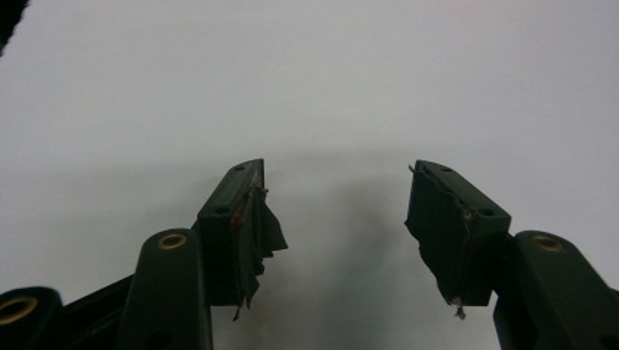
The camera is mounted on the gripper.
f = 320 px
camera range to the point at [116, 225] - 13.6 cm
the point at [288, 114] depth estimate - 16.7 cm
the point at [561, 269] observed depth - 6.1 cm
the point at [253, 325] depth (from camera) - 12.5 cm
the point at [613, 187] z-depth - 15.8 cm
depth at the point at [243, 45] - 18.6 cm
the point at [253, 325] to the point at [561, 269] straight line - 10.5 cm
